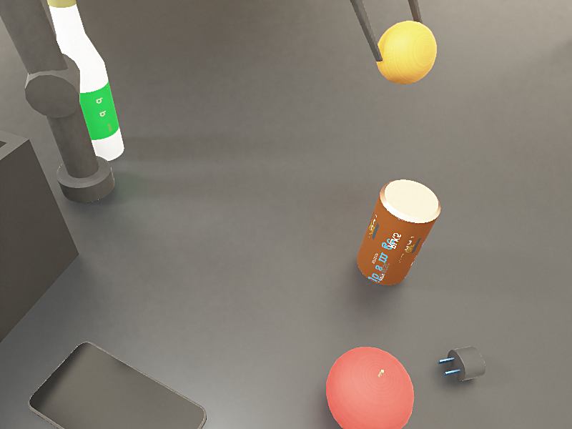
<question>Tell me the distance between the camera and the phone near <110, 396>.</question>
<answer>37.8 cm</answer>
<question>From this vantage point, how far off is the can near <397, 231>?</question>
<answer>43.3 cm</answer>
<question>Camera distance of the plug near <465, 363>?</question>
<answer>41.4 cm</answer>
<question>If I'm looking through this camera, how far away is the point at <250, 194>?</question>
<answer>59.3 cm</answer>
